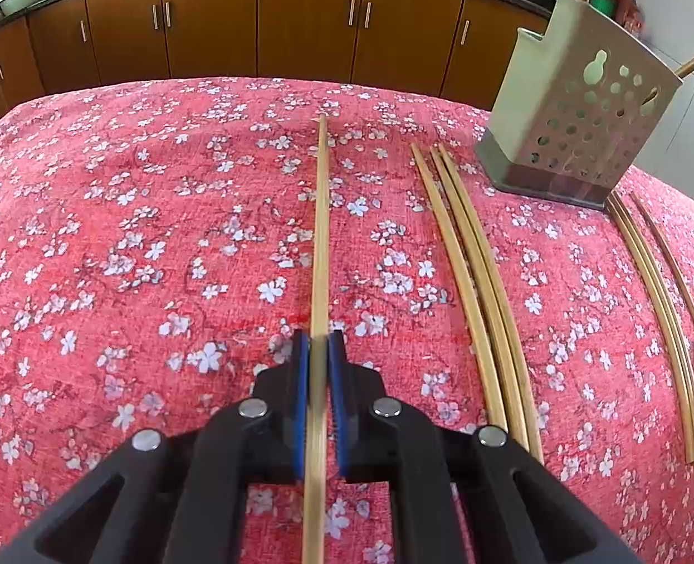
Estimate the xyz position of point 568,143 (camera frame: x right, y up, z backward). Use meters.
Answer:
(0.151, 0.088, -0.180)

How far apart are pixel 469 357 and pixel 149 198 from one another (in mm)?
177

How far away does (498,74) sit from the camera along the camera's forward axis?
112.0 cm

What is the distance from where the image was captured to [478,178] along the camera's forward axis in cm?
21.5

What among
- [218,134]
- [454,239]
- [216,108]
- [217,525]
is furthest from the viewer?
[216,108]

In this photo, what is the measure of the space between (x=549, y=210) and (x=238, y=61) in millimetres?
1294

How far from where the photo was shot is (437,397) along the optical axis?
123 mm

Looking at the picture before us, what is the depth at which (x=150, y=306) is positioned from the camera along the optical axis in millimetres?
124

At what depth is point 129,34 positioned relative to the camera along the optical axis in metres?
0.880

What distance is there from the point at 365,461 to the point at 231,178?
161mm

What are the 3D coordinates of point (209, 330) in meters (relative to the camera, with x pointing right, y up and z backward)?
(-0.052, -0.019, -0.123)

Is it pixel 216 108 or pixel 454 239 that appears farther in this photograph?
pixel 216 108

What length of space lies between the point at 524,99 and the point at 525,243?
0.296ft

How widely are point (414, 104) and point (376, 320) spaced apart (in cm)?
21.4

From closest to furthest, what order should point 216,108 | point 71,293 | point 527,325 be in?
1. point 71,293
2. point 527,325
3. point 216,108

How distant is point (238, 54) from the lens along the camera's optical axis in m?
1.045

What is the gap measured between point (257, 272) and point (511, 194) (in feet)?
0.585

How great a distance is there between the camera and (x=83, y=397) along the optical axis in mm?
96

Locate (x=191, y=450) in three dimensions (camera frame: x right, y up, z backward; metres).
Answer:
(-0.034, -0.039, -0.065)

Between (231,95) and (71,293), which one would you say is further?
(231,95)

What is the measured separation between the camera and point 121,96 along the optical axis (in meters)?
0.224

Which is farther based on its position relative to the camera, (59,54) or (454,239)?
(59,54)

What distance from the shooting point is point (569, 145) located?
7.14 inches
